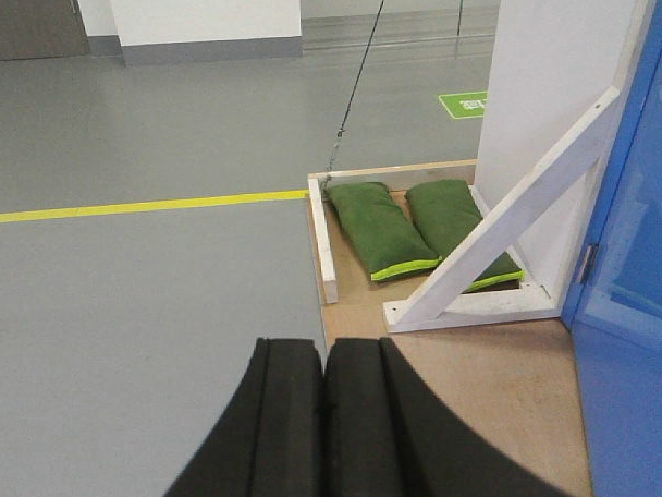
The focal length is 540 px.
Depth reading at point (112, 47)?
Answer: 3.17 m
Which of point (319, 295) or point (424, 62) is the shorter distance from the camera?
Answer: Point (319, 295)
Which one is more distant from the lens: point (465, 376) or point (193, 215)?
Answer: Point (193, 215)
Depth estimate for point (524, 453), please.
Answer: 1.05 m
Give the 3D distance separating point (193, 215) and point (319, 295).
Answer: 0.59 m
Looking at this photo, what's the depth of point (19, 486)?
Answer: 1.05 m
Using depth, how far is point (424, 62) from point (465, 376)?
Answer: 2.14 m
